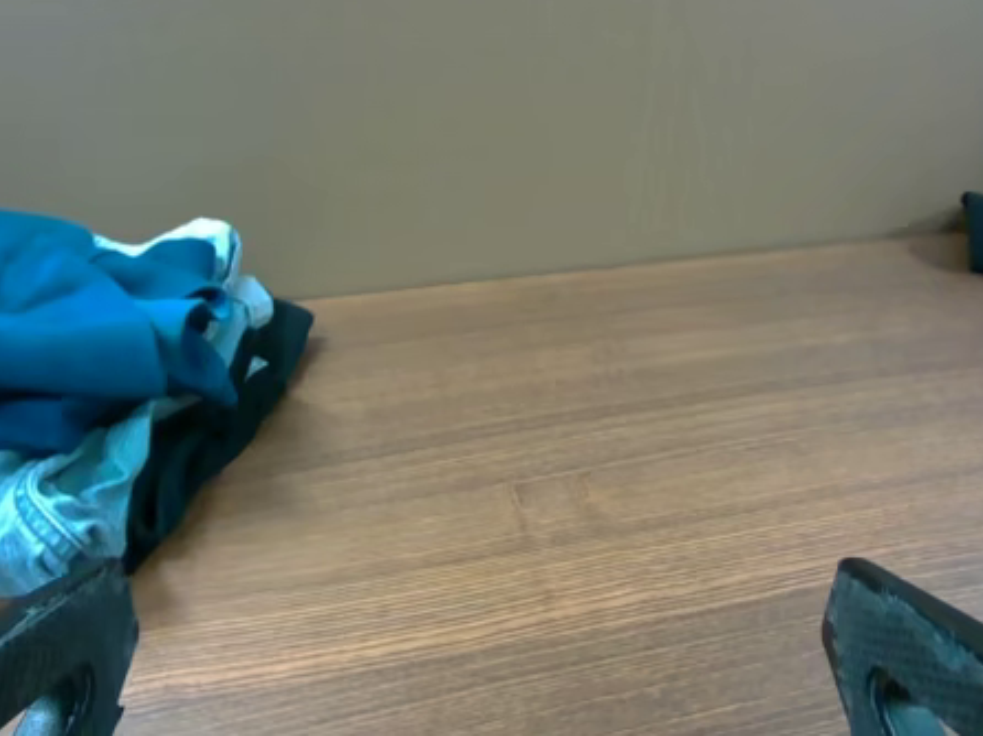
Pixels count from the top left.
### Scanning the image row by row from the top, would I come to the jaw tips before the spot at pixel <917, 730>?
yes

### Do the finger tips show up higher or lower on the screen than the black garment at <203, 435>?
lower

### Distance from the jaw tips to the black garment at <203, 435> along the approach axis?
about 0.262 metres

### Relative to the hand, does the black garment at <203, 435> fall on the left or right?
left

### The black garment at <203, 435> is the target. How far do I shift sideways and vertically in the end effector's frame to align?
left 0.156 metres / down 0.149 metres

